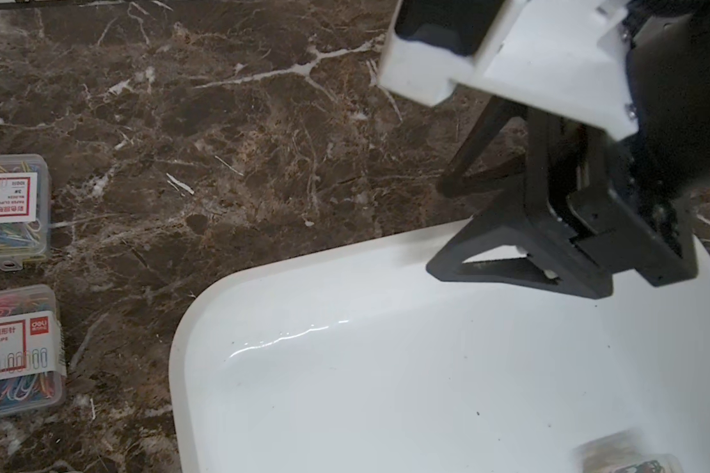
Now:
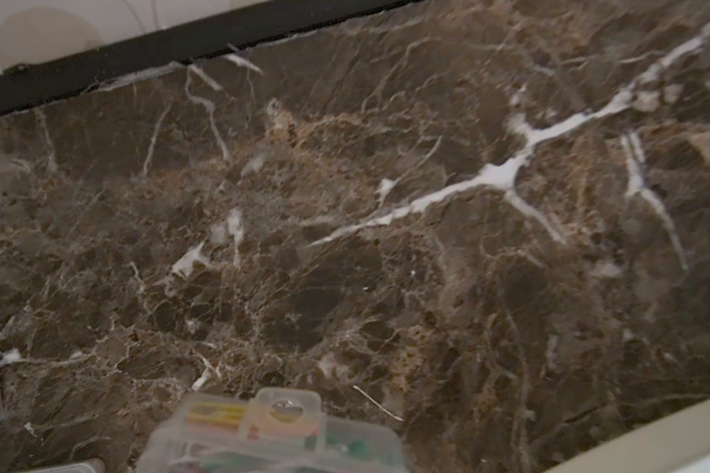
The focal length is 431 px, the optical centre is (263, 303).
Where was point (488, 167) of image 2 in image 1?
[295, 65]
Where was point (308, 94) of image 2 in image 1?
[198, 22]
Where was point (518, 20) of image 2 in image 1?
[313, 8]
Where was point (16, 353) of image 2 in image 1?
[1, 120]
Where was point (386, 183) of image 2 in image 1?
[239, 65]
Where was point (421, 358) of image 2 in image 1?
[255, 146]
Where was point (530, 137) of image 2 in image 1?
[318, 55]
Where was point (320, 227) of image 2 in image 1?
[200, 80]
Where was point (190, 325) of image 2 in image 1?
[117, 117]
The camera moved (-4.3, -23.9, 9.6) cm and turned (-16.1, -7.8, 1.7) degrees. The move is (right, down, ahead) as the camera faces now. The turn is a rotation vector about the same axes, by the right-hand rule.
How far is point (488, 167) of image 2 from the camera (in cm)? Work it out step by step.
Same point in image 1: (295, 65)
Lens distortion: small, but non-square pixels can throw off triangulation
Depth ≈ 21.5 cm
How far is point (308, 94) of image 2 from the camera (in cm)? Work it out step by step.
Same point in image 1: (198, 22)
Lens distortion: small, but non-square pixels can throw off triangulation
Depth ≈ 21.9 cm
